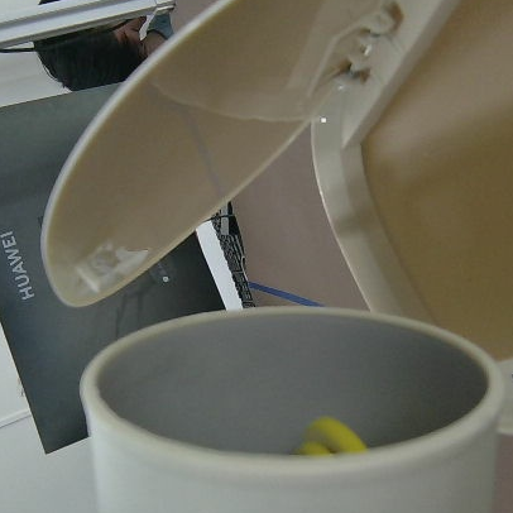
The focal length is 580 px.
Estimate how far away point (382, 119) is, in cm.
20.6
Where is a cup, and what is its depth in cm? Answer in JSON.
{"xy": [201, 403], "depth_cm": 15.0}
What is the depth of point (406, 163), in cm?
21.0
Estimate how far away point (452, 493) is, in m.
0.09
